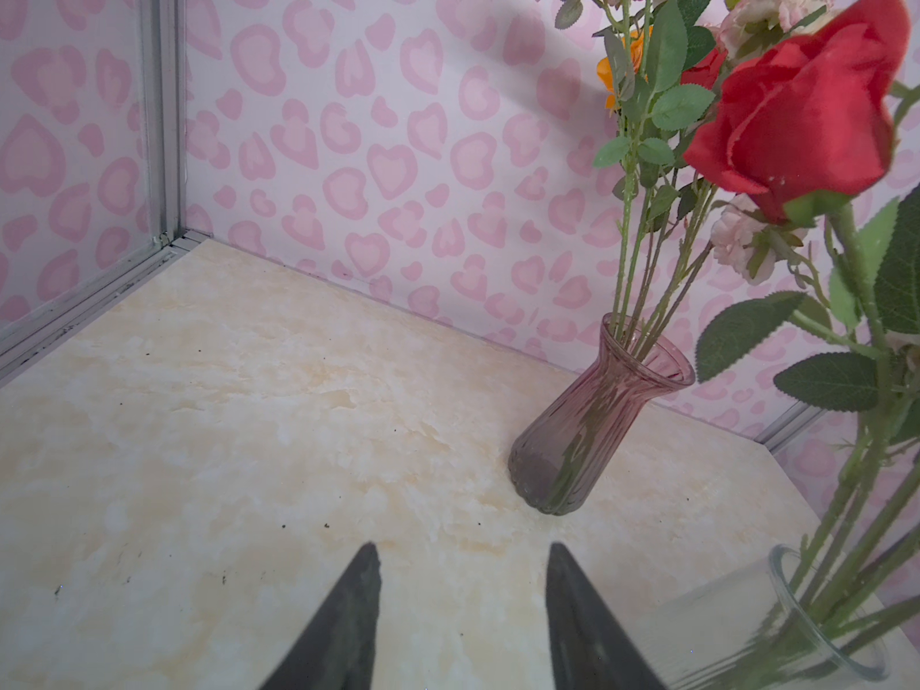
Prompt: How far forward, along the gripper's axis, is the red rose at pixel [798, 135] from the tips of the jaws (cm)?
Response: ~7.7 cm

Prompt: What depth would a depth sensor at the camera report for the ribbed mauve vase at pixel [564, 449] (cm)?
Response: ~41.9 cm

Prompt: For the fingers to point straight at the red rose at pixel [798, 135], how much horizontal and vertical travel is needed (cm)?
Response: 11.1 cm to the right, then 8.8 cm up

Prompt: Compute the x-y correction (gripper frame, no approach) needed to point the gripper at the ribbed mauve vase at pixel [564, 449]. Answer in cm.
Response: 11.7 cm to the right, then 19.5 cm down

